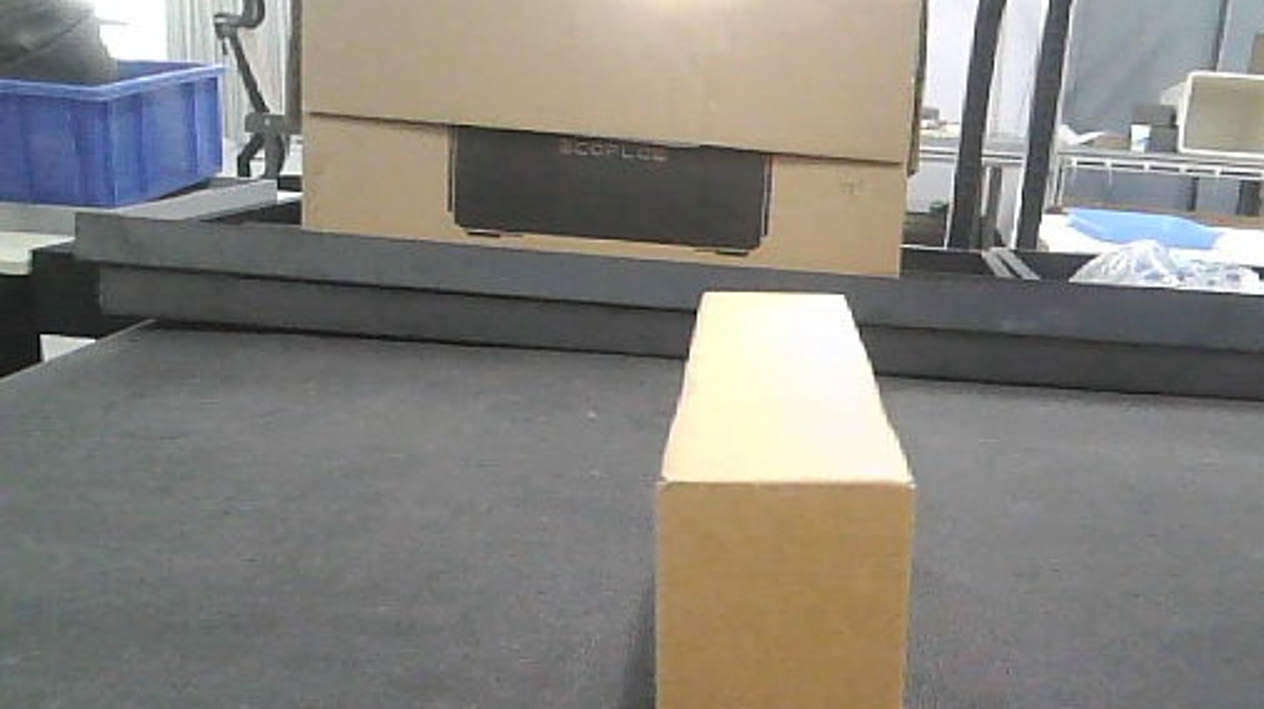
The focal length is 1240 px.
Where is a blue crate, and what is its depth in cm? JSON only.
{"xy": [98, 126], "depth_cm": 158.0}
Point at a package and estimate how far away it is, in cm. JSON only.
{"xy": [778, 518], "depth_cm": 25.9}
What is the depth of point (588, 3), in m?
0.95
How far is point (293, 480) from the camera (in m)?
0.68
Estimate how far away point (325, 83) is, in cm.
95.6
